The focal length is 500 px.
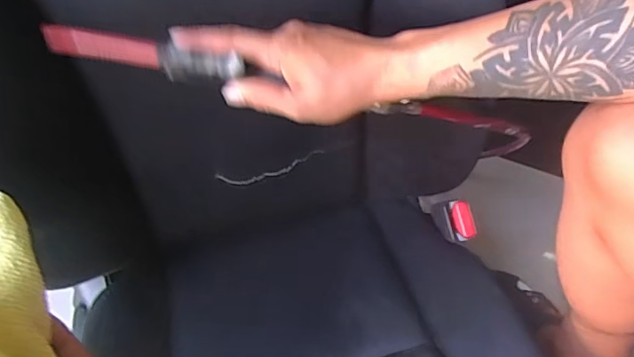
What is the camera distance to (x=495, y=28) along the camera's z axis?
0.36 meters

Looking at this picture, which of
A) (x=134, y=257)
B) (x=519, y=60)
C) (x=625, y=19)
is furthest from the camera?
(x=134, y=257)

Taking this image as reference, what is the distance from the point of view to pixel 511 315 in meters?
0.54

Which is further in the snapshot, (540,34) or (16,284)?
(540,34)

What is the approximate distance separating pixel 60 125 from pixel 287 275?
30.9cm

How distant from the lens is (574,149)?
15.07 inches

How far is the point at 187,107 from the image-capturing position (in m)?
0.53

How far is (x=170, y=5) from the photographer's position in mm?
459

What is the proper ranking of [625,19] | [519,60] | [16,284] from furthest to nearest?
1. [519,60]
2. [625,19]
3. [16,284]

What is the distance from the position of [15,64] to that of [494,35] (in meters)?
0.40

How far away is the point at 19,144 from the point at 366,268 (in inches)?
16.16

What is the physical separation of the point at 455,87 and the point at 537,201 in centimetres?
54.3

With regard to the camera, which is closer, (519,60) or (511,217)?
(519,60)

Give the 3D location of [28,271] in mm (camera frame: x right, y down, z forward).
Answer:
(-124, 40, 216)

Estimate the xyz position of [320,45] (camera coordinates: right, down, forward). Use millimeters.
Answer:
(3, -104, 395)

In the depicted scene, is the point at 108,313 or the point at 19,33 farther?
the point at 108,313

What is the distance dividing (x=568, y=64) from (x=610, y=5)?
0.136 ft

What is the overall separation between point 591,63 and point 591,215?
120 mm

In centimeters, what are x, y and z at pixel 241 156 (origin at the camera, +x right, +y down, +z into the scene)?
(-8.5, -2.5, 57.1)

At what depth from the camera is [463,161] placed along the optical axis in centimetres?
57.7

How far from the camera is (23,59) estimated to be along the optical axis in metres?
0.44

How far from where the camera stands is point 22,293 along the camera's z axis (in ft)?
0.70

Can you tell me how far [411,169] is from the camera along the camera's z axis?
601 millimetres
